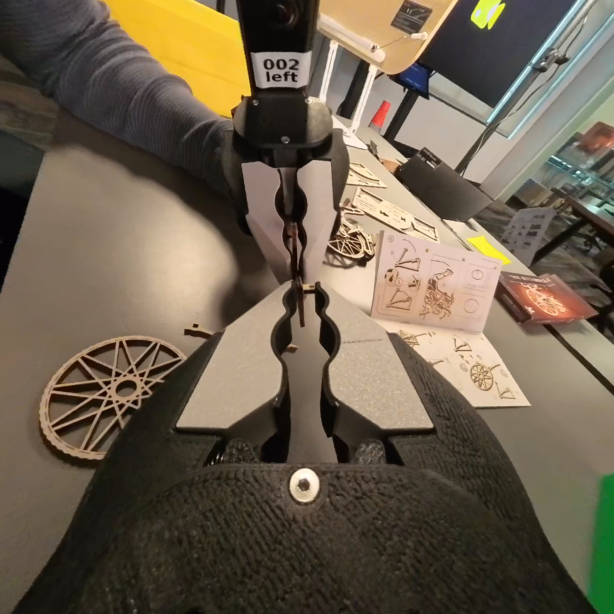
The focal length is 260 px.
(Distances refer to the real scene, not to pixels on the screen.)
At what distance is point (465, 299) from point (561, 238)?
2.53 m

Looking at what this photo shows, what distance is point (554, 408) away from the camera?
0.27 metres

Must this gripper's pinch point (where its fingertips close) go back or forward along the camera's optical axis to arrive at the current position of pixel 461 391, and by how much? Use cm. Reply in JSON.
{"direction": "forward", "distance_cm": 8.2}

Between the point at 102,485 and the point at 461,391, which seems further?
the point at 461,391

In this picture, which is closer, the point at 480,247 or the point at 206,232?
the point at 206,232

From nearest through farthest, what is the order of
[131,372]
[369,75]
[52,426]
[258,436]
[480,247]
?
[258,436] < [52,426] < [131,372] < [480,247] < [369,75]

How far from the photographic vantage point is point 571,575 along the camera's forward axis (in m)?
0.17

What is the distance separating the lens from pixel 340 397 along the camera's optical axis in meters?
0.07

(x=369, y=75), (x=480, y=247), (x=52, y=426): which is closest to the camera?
(x=52, y=426)

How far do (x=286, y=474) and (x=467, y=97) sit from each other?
4.70m

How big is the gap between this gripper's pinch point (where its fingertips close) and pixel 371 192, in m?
0.40

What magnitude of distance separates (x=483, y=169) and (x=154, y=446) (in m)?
5.78

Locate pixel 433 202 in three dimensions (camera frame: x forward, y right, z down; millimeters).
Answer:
(624, 307, -252)

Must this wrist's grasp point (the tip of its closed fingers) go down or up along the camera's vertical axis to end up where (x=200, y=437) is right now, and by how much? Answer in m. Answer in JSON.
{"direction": "down", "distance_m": 0.045}

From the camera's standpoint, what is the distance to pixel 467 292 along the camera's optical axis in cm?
29.0

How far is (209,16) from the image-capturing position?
45.8 cm

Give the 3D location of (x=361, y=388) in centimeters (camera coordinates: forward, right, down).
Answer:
(7.5, 1.6, 2.4)

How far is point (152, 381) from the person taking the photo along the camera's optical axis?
14.6 centimetres

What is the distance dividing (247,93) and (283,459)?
0.52 m

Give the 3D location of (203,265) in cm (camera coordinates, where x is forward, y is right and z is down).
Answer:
(21.8, -8.8, -3.5)

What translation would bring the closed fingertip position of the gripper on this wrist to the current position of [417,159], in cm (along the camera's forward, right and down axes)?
(52.9, 29.4, -37.6)

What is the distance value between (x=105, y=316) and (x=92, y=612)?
161 mm

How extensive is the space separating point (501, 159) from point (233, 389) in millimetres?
5912

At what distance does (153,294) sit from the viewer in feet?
0.60

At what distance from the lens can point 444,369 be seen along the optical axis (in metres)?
0.24

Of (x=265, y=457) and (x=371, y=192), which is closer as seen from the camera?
(x=265, y=457)

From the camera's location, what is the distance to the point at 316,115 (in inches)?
7.49
